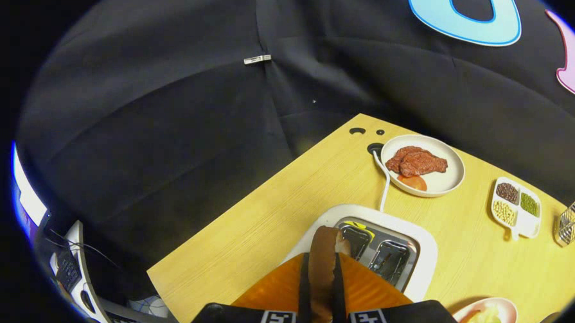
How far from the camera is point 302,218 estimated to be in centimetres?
40.1

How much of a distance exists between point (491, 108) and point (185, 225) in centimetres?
114.9

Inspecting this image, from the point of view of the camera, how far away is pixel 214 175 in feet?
2.656

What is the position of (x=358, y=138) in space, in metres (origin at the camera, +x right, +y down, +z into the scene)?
(0.205, -0.080, 0.586)

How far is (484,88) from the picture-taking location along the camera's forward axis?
12.74 inches

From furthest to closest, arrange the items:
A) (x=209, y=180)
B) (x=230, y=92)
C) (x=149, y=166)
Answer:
(x=209, y=180) > (x=230, y=92) > (x=149, y=166)

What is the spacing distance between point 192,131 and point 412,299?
0.763 meters

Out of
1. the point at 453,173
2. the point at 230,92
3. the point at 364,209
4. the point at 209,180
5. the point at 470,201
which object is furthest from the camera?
the point at 209,180

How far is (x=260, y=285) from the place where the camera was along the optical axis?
0.310ft

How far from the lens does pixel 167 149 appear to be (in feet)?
2.113

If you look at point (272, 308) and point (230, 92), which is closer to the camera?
point (272, 308)

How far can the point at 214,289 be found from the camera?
0.300 m

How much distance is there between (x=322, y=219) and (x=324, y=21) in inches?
28.63

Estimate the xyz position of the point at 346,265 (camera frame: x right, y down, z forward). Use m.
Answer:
(0.035, 0.076, 0.115)

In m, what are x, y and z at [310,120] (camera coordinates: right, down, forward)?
(0.097, -0.208, 0.908)

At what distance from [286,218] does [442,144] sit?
451 mm

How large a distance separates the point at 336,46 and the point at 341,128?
342mm

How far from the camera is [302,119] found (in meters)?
0.914

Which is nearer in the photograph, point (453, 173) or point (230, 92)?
point (453, 173)

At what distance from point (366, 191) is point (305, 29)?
686 mm

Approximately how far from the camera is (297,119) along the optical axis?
3.008ft

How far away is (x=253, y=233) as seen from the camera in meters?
0.393

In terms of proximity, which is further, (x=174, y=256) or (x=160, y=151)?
(x=160, y=151)
